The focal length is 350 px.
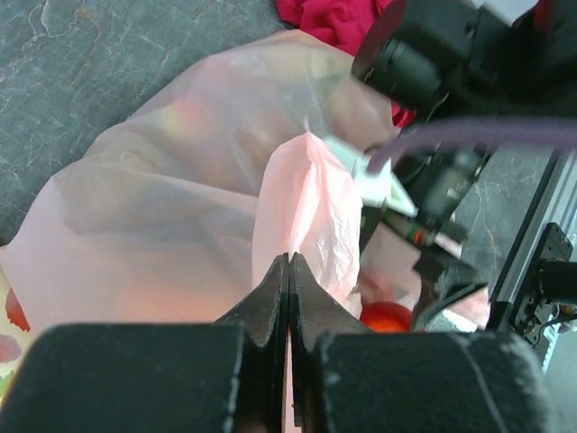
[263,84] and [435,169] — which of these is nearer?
[435,169]

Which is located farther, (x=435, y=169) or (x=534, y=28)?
(x=435, y=169)

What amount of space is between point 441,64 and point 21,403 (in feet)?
0.775

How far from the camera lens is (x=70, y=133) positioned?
28.5 centimetres

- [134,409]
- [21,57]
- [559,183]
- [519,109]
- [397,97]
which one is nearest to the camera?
[134,409]

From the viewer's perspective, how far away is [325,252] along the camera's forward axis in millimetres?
151

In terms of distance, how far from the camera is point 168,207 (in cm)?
31.3

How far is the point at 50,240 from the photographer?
0.876ft

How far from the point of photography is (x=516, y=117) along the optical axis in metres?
0.199

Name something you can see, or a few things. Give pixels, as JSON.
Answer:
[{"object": "thin film", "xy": [306, 207]}]

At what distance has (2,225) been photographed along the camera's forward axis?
259mm

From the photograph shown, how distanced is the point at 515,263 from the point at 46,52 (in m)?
0.629

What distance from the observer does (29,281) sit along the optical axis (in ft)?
0.828

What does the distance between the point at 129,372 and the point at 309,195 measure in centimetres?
12.1

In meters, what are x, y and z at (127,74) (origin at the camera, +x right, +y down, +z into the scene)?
(-0.147, -0.126, 0.309)

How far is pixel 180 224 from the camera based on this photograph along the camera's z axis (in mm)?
320

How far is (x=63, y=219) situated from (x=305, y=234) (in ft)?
0.736

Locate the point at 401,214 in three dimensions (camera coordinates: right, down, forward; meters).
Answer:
(0.072, -0.002, 0.236)
